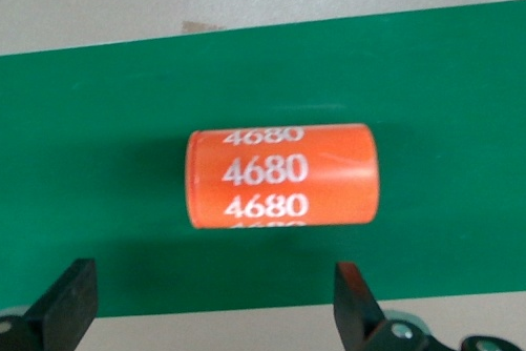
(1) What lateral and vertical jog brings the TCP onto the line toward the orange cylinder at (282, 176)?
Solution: 1.0 inches to the right; 1.5 inches up
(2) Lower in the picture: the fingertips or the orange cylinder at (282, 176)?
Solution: the fingertips
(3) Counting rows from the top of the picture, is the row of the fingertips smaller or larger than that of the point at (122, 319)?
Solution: smaller
